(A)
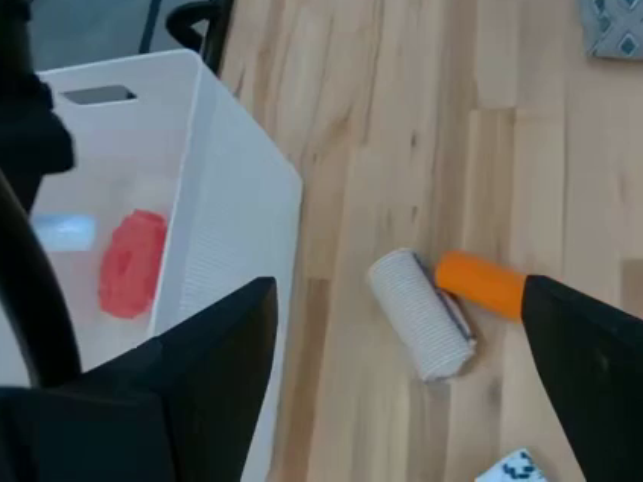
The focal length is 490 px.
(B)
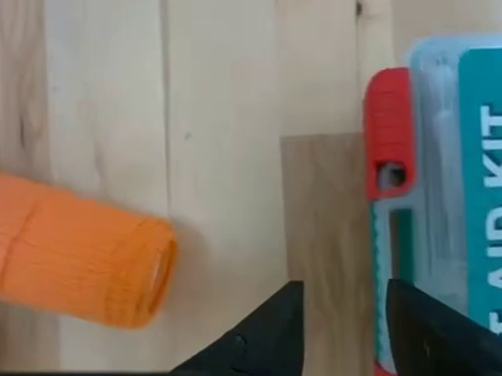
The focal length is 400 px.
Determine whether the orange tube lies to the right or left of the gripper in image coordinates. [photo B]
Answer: Left.
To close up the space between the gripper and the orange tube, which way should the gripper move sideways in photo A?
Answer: Right.
